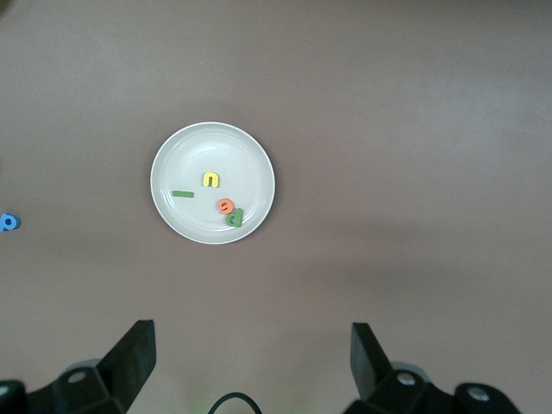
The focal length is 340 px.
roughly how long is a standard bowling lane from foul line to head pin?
about 60 feet (18 m)
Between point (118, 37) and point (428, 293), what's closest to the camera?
Point (118, 37).
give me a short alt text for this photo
a robot gripper's view of a white plate holding a few colorful toy letters on a plain surface.
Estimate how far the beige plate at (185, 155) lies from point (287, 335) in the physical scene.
About 377 mm.
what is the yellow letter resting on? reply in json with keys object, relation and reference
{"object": "yellow letter", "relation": "on", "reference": "white plate"}
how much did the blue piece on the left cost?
can't tell from a photo
